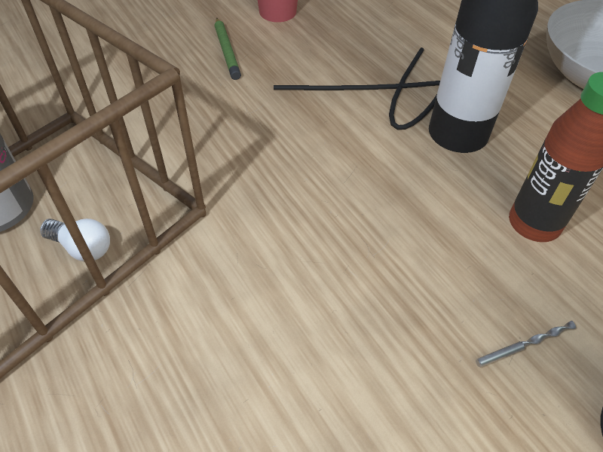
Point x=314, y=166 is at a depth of 52.2 cm.
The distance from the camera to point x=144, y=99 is 35.1 cm.
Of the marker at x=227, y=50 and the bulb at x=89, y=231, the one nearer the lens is the bulb.
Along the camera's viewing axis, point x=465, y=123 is 50.7 cm out.
